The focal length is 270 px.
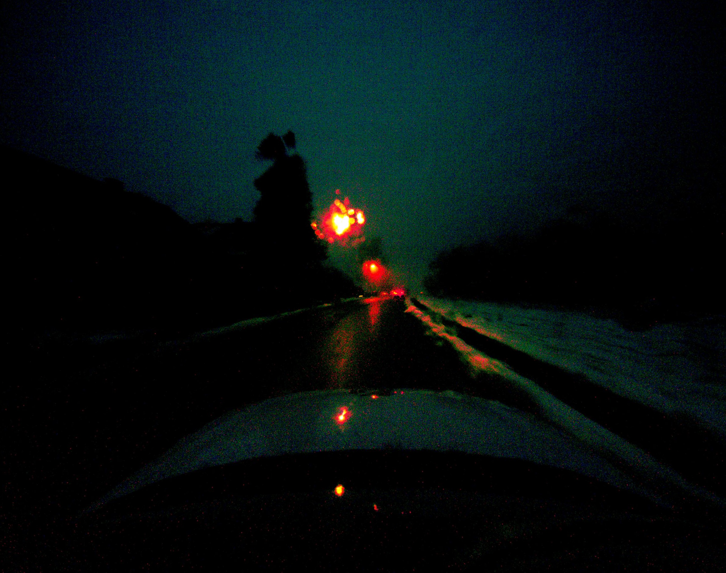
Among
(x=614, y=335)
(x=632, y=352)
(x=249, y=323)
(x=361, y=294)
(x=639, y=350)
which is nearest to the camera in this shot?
(x=632, y=352)

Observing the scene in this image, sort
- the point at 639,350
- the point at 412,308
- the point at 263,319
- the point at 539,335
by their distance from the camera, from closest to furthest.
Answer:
the point at 639,350
the point at 539,335
the point at 263,319
the point at 412,308

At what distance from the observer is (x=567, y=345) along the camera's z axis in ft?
17.5

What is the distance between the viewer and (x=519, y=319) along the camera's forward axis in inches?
423

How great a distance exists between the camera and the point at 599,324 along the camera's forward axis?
10289mm

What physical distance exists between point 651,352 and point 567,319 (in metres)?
8.02

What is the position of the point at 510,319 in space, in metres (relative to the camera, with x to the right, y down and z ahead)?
(5.25, 1.28, 10.02)

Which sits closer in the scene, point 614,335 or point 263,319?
point 614,335

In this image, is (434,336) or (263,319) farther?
(263,319)

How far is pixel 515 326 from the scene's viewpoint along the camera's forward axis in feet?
27.7

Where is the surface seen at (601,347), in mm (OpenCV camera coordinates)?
(4479, 1181, 5217)

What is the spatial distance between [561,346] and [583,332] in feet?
10.4

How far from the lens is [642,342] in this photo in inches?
257

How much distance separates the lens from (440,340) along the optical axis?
7041mm

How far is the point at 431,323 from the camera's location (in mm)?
9482

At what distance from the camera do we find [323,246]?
117 ft

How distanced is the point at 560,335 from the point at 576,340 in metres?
1.03

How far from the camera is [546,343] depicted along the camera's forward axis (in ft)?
18.4

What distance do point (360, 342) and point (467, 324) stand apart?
4.05m

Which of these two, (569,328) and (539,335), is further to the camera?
(569,328)

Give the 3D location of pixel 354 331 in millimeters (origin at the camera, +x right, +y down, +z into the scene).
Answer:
(-469, 1565, 9144)

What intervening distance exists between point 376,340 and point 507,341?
10.8 ft

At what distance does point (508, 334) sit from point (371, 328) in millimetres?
4363
